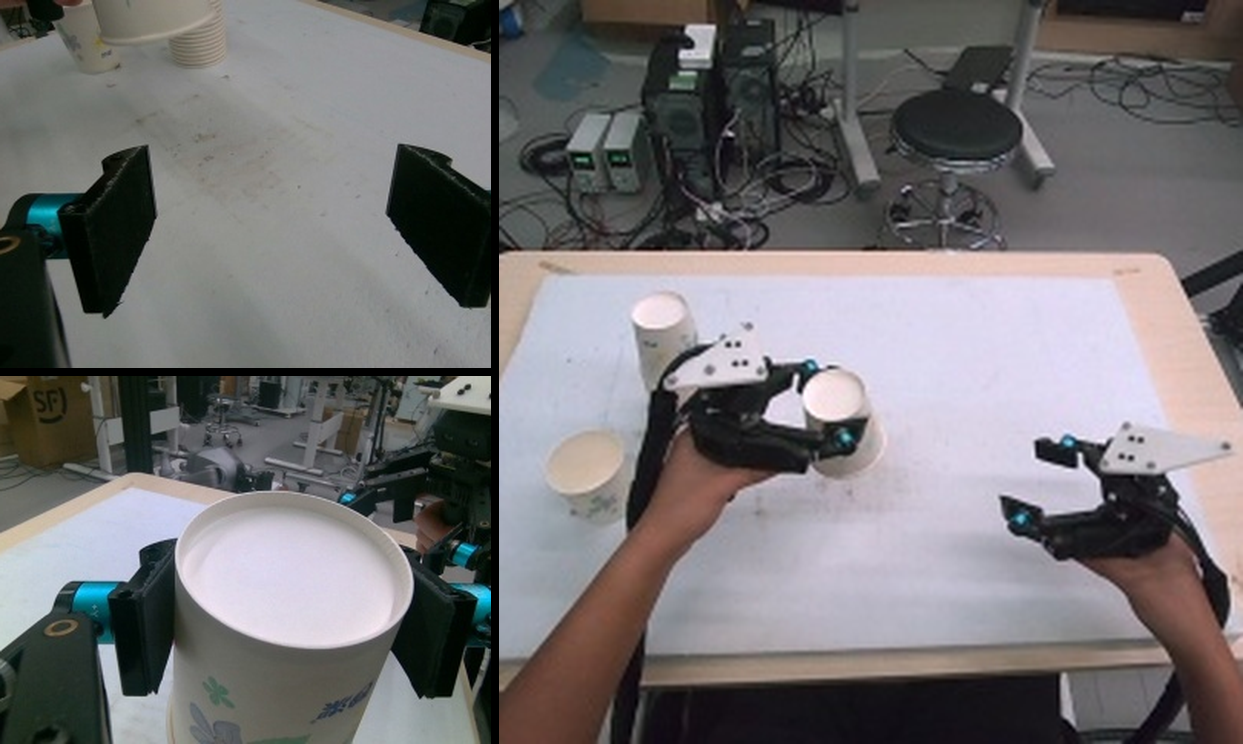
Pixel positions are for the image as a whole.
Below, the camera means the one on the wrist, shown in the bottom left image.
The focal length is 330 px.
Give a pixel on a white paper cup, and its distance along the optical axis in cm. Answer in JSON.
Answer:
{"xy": [289, 607], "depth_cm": 6.3}

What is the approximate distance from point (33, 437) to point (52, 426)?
142 millimetres

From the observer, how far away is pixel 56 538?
16.82 inches

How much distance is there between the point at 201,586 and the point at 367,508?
0.801ft

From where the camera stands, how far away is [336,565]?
7.2 centimetres

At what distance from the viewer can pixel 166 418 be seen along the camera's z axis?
8.003ft

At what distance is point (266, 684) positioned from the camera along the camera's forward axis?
0.195ft

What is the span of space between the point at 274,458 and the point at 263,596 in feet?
9.854

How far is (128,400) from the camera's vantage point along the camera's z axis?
4.023ft

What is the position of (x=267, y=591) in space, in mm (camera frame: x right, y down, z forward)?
(4, 6, 66)

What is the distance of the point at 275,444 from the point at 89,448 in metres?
1.725

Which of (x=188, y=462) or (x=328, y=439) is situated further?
(x=328, y=439)

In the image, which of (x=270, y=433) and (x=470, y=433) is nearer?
(x=470, y=433)

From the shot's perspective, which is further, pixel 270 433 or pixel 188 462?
pixel 270 433

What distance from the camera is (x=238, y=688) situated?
63 millimetres

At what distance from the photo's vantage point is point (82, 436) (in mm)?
2377

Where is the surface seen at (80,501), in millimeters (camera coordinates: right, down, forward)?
(-271, -97, 545)

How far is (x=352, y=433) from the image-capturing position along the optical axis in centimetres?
297.8
